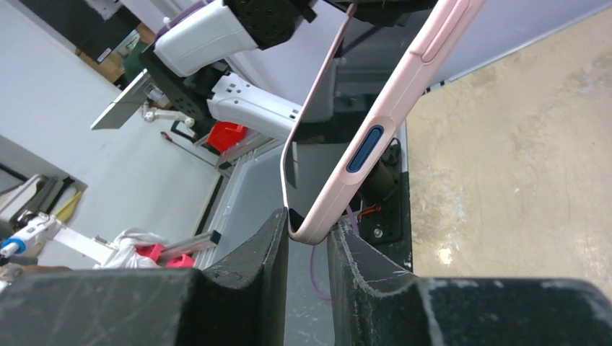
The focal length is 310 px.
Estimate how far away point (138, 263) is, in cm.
85.2
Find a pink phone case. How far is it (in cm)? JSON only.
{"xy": [453, 14], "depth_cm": 8.9}
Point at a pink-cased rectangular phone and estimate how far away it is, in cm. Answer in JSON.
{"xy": [320, 190], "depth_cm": 11.8}
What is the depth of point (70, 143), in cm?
219.1
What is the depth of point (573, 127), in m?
0.392
